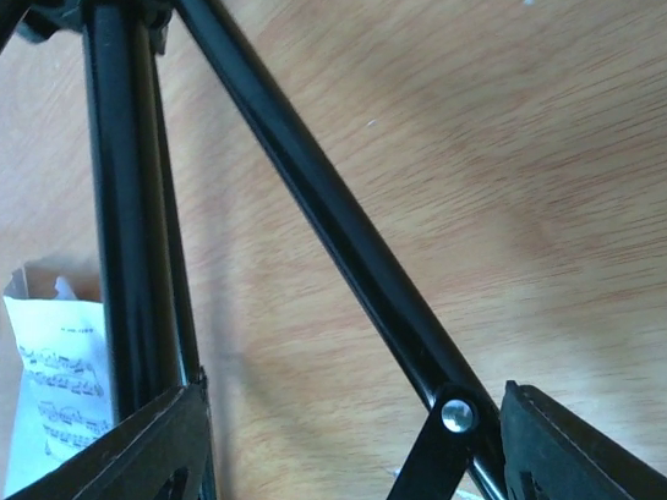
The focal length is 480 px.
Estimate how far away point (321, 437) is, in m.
0.197
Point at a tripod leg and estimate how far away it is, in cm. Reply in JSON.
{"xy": [121, 91], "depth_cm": 12.0}
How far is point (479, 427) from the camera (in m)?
0.090
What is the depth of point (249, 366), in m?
0.221
